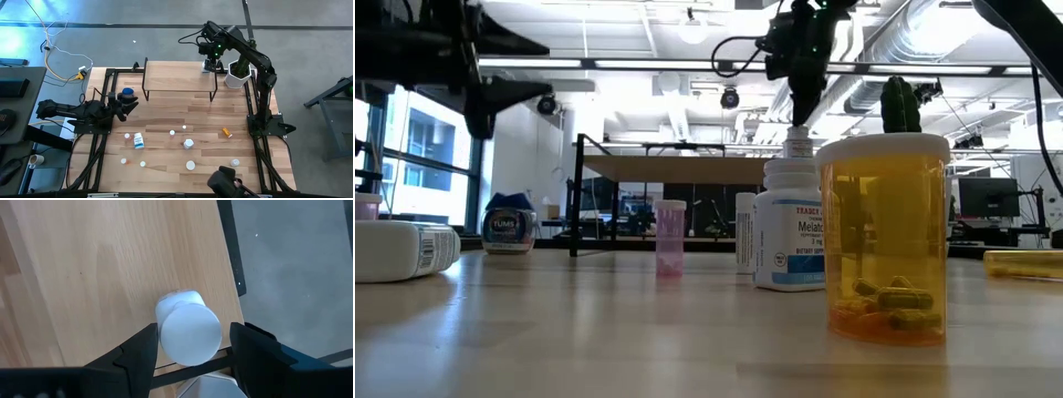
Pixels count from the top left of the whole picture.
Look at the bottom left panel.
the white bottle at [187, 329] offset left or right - left 0.6 cm
